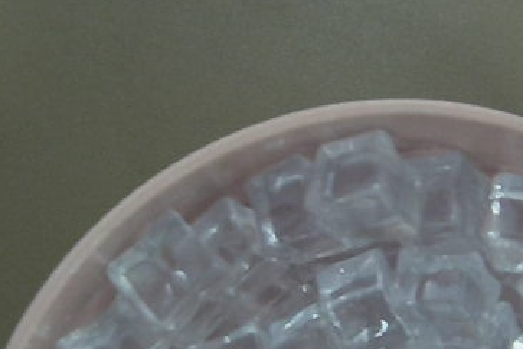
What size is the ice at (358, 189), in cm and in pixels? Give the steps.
Physical size ≈ 3.0 cm
Opposite edges: (306, 197), (417, 181)
Apparent size = sqrt((417 - 306)^2 + (197 - 181)^2) = 112 px
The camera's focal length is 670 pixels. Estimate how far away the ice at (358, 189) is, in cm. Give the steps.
Depth = focal length * physical size / apparent size = 670 * 3.0 / 112 = 17.9 cm
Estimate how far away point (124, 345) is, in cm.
17.6
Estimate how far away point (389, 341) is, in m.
0.200
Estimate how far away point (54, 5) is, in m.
0.240
